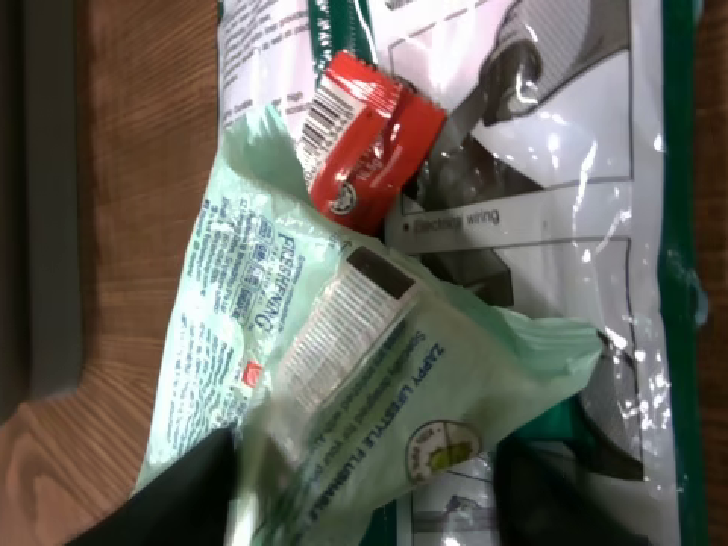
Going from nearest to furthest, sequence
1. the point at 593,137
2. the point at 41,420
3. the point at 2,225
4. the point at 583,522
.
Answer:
the point at 583,522 < the point at 593,137 < the point at 2,225 < the point at 41,420

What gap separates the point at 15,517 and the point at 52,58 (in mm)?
375

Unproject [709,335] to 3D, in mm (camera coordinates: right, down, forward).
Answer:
(57, 10, 81)

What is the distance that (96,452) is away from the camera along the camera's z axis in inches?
10.98

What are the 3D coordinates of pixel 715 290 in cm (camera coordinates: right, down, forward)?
(5.8, 0.3, 8.0)

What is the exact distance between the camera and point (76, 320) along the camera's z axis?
0.924 feet

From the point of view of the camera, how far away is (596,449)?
80 millimetres

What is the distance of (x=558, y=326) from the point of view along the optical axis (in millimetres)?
79

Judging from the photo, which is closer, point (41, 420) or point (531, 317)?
point (531, 317)

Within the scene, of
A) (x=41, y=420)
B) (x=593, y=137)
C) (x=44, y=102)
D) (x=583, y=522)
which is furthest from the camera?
(x=41, y=420)

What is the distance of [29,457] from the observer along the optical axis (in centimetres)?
37.8

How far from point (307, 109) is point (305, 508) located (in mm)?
92

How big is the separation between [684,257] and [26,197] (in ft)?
0.983

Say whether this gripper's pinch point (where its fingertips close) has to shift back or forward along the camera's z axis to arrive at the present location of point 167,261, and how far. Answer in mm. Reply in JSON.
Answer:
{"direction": "forward", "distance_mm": 118}

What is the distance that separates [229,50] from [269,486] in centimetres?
13.0

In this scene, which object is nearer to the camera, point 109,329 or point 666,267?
point 666,267

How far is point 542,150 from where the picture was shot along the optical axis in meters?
0.086

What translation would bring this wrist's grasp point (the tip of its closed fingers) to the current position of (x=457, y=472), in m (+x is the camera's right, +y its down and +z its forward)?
(0.019, 0.006, 0.005)

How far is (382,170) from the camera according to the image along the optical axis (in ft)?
0.348

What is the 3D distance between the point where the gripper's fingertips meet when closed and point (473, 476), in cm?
2.3

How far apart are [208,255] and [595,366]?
0.242 ft

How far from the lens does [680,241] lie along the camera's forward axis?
76mm

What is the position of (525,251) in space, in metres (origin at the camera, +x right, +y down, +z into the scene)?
(0.029, -0.004, 0.088)

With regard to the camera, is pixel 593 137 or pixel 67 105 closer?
pixel 593 137

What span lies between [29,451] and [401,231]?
1.336ft

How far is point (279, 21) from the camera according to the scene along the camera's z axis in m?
0.133

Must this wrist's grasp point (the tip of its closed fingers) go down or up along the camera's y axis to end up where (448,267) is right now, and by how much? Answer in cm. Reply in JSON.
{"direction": "up", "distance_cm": 3.6}
